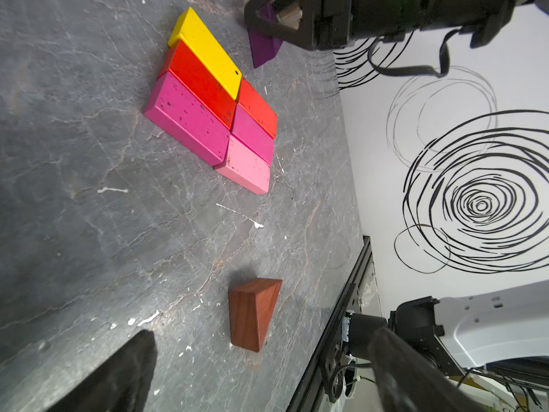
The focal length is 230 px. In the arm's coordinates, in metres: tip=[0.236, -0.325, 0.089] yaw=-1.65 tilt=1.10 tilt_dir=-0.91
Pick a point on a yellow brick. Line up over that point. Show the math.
Yellow brick: at (205, 49)
Going straight down, the gripper lands at: (152, 311)
Offset right in the picture ≈ 0.018 m
Offset up in the picture ≈ 0.177 m
Picture right, in the arm's axes = (cos(yaw), sin(yaw)) = (cos(-1.65), sin(-1.65)) = (-0.079, -0.997)
Picture up, in the arm's axes = (-sin(yaw), cos(yaw)) = (0.997, -0.079)
Move = offset right * picture right + offset up * picture up = 0.018 * (-0.079, -0.997) + 0.177 * (0.997, -0.079) = (0.175, -0.032) m
Target = tip + move = (0.236, -0.325) + (0.175, -0.032) = (0.411, -0.357) m
Length of the move = sqrt(0.175^2 + (-0.032)^2) = 0.178 m
Already lined up (within 0.02 m)? 0.178 >= 0.02, so no
